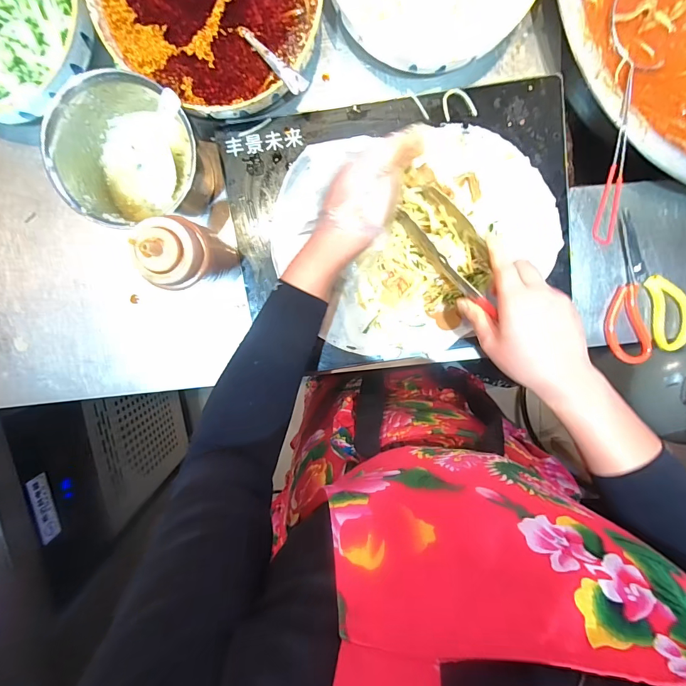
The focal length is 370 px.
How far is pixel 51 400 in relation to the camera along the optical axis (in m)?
0.49

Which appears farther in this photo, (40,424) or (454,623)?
(40,424)

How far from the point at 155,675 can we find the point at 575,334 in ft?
1.21

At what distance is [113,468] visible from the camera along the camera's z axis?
803 millimetres

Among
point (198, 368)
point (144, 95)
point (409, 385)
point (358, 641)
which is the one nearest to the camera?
point (358, 641)

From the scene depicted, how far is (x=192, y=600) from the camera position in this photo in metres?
0.20

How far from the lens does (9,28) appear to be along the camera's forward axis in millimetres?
394

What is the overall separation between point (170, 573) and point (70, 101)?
0.43 meters

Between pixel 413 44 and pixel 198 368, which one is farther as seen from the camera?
pixel 198 368

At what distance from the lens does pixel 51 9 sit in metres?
0.40

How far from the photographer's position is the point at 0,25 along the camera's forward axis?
394mm

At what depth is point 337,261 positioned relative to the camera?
33.6 cm

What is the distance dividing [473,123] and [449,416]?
34.0 cm

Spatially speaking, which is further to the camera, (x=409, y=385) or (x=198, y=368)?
(x=409, y=385)

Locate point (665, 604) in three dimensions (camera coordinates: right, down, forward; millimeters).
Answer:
(148, 120, 169)

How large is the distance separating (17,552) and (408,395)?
630mm

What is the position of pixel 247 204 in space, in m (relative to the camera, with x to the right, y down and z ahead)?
(-0.111, -0.162, 0.434)

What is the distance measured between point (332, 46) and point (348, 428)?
0.45m

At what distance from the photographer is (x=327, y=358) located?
1.526 feet

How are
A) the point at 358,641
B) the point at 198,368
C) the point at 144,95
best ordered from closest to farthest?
the point at 358,641 → the point at 144,95 → the point at 198,368

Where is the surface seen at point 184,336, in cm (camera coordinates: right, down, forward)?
(-21.7, -0.9, 51.0)

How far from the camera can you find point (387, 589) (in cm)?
17.9

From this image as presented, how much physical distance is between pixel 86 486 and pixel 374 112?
0.82 m
